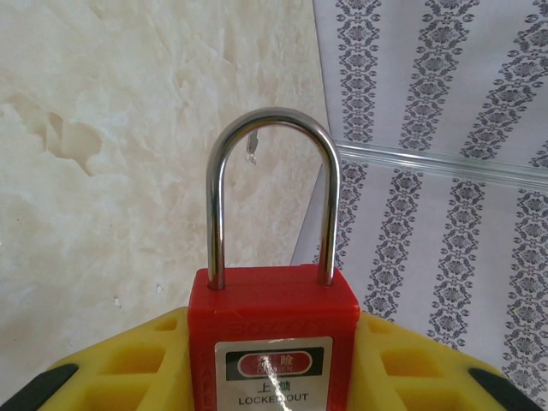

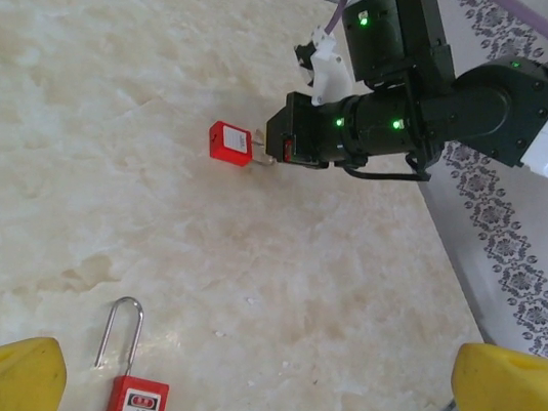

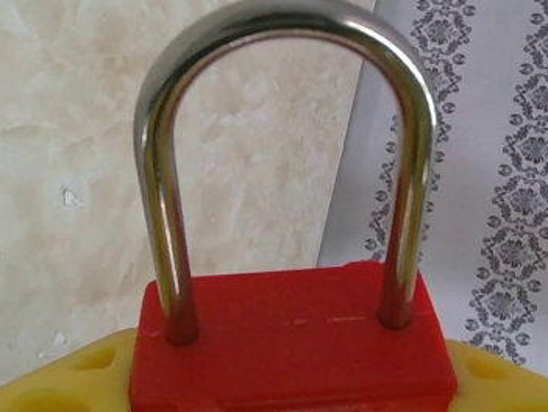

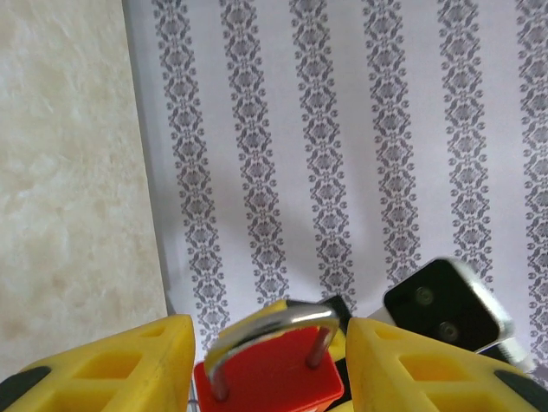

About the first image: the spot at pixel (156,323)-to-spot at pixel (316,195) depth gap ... 76.6 cm
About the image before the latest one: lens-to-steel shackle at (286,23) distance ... 5.8 cm
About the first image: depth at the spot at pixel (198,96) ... 30.4 cm
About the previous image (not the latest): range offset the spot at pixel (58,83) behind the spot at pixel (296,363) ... 19.1 cm
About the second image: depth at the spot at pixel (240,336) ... 38.5 cm
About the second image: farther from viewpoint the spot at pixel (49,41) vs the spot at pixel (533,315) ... the spot at pixel (533,315)
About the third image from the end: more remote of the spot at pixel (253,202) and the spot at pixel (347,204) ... the spot at pixel (347,204)
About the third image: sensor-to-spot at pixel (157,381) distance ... 7.3 cm
